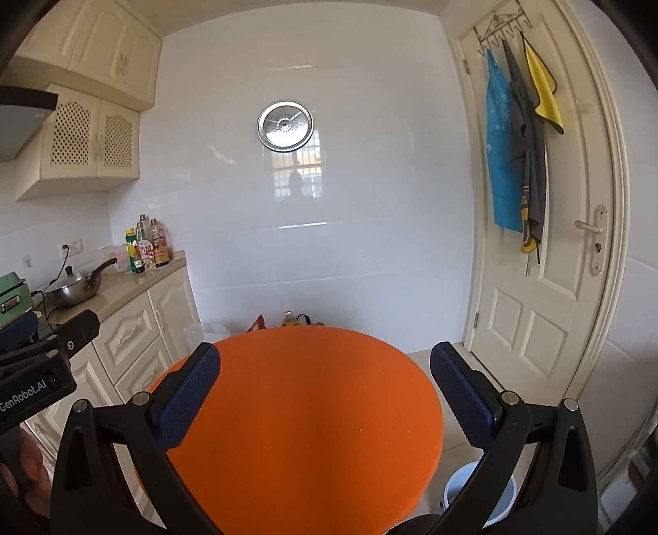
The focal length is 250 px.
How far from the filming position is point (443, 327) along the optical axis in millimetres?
1576

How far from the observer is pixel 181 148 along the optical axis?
3.997 ft

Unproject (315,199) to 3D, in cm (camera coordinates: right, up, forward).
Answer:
(-3.8, 38.7, 134.0)

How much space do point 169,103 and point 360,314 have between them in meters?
1.817

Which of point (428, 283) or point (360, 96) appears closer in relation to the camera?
point (360, 96)

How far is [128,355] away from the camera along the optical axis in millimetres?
848

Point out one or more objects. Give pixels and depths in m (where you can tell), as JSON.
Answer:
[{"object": "white door", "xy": [559, 264]}, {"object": "metal lid", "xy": [285, 125], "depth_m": 1.224}, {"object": "pale blue bucket", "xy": [503, 498]}]

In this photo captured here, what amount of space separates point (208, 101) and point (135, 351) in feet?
4.628

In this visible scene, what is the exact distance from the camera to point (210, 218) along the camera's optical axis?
4.367ft

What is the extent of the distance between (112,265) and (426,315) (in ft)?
6.659

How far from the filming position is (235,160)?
1.262m

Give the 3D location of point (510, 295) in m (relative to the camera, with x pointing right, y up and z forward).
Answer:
(1.034, -0.132, 1.118)

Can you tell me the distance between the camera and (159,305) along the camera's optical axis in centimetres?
114.2

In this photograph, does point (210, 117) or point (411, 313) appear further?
point (411, 313)

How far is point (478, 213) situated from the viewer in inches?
53.11

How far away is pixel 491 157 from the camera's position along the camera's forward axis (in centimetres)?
99.3

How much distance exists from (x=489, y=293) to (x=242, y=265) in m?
1.503
